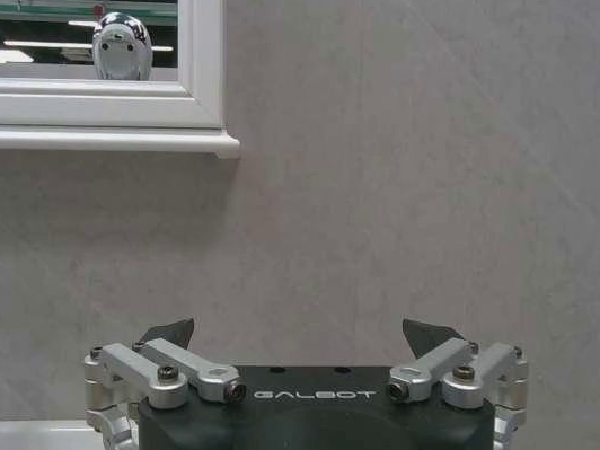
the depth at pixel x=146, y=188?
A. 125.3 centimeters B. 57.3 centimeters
B.
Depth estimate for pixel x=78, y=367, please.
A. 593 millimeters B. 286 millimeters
A.
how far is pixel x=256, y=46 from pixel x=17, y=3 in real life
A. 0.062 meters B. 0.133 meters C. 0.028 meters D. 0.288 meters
D.
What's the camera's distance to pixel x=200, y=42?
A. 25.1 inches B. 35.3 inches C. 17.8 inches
C.
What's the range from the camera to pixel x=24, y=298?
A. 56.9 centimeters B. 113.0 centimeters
A.
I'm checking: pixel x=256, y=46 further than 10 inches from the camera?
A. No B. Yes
B.
